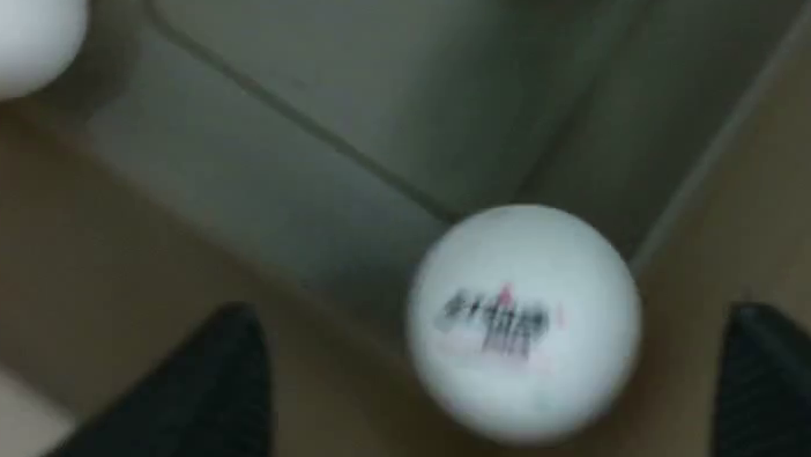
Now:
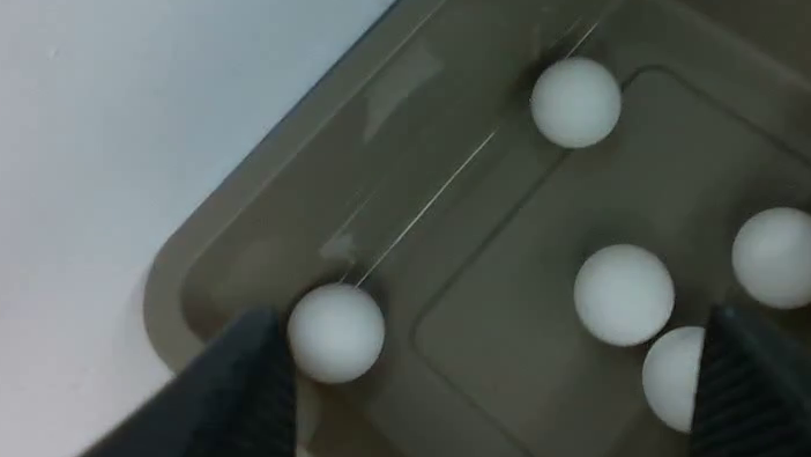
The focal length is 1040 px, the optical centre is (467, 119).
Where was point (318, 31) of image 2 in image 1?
out of view
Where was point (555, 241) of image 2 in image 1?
out of view
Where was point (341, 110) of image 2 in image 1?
out of view
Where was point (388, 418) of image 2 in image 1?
[124, 150]
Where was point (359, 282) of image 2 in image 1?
out of view
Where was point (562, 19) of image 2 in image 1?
out of view
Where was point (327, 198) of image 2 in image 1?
out of view
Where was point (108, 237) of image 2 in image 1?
out of view
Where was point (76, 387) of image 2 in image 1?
out of view
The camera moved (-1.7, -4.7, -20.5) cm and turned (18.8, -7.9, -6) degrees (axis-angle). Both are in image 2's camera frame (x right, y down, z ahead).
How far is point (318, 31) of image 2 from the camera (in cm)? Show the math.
Match in image 1: out of view, so can't triangulate
Estimated depth ≈ 39.3 cm
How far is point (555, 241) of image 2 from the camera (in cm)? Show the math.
Match in image 1: out of view, so can't triangulate
Estimated depth ≈ 46.1 cm
